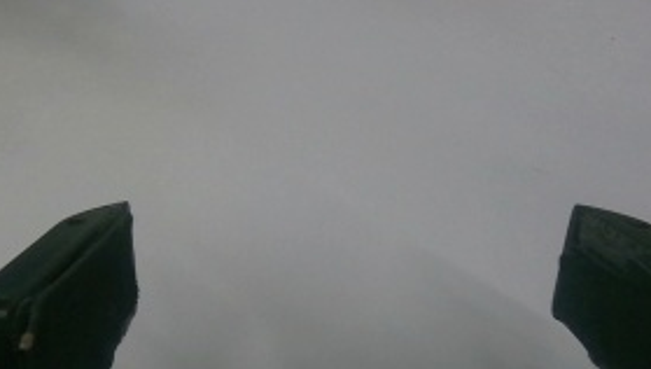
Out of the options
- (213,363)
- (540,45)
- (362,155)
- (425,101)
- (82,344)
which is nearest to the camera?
(82,344)

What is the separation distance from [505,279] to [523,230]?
0.075 ft

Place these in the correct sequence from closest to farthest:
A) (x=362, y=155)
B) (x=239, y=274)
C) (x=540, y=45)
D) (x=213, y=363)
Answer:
1. (x=213, y=363)
2. (x=239, y=274)
3. (x=362, y=155)
4. (x=540, y=45)

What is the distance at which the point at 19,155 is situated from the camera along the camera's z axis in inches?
7.32

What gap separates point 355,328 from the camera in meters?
0.149

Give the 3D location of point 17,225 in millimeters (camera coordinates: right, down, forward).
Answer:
(-105, 14, 164)

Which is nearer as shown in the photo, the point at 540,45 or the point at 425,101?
the point at 425,101

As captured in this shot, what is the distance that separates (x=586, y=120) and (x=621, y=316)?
0.535 ft

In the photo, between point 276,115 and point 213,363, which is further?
point 276,115

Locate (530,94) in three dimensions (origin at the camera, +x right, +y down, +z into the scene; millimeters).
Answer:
(90, -40, 232)

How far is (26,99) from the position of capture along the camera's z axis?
0.684ft

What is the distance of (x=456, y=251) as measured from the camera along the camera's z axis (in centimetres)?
17.1

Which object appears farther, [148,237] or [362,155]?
[362,155]

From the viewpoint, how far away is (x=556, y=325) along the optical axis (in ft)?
0.510

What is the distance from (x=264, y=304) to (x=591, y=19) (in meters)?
0.235

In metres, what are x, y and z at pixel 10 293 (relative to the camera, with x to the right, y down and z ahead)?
(-0.039, 0.013, 0.059)

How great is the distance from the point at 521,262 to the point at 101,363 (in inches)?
5.43

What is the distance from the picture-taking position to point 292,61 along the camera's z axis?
238mm

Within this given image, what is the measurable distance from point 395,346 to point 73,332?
0.101 metres

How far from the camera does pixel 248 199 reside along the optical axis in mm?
180

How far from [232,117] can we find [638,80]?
0.186m

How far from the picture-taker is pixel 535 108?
8.88 inches

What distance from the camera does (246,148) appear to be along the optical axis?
197 millimetres
